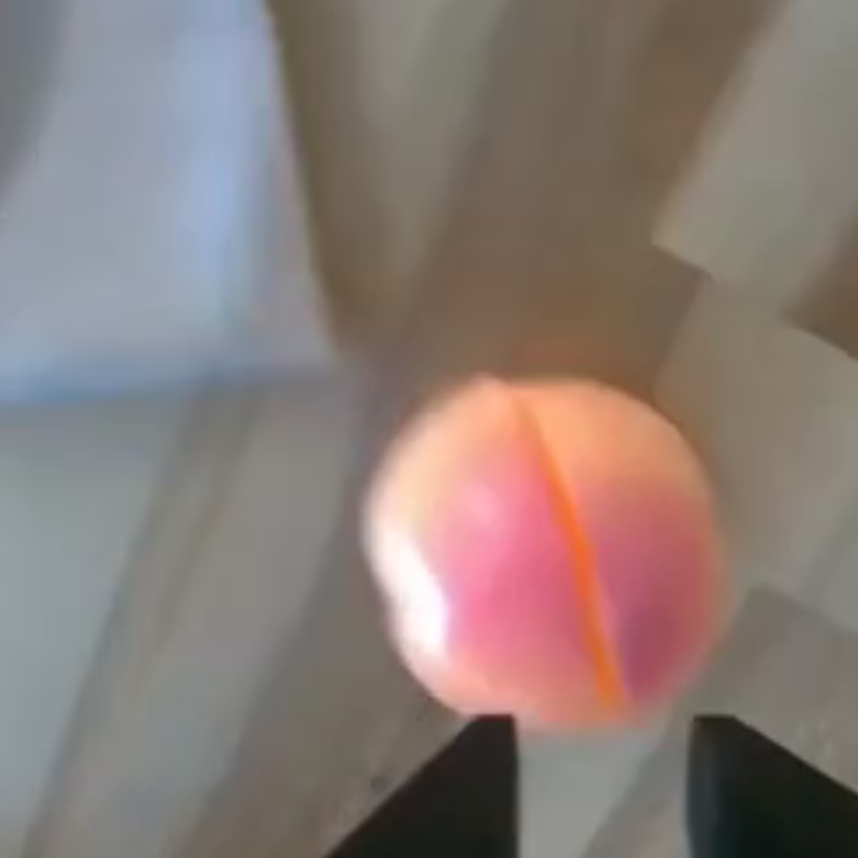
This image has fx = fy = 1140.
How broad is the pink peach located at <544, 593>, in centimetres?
5.3 cm
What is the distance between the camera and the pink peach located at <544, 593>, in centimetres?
15.6 cm
